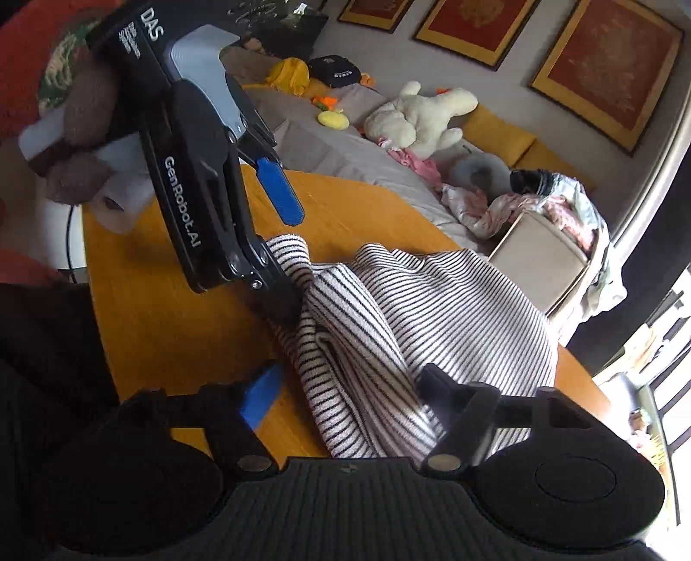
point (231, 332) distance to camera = 18.1 cm
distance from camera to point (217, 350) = 16.7 cm
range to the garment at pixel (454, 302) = 25.3 cm
